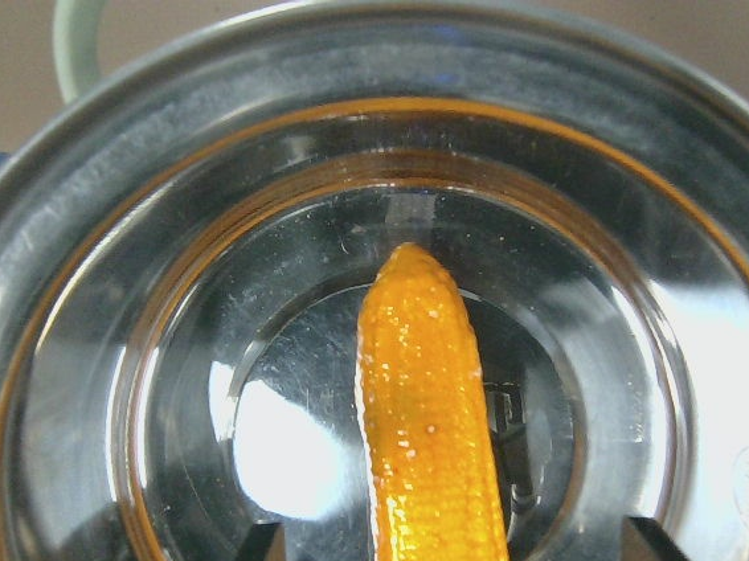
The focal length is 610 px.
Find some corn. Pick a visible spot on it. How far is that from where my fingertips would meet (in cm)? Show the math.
Where the fingertips would meet: pixel (450, 543), depth ≈ 16.0 cm
Corn: pixel (437, 523), depth ≈ 18.0 cm
Forward = object depth - fingertip depth = 18.0 - 16.0 = 2.0 cm
Right of the fingertips ≈ -0.2 cm
Down from the fingertips ≈ 0.2 cm
Total distance = √(forward² + right² + down²) = √(2.0² + (-0.2)² + 0.2²) = 2.0 cm
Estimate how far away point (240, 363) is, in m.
0.22
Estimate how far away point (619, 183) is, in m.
0.16
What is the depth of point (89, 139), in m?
0.13
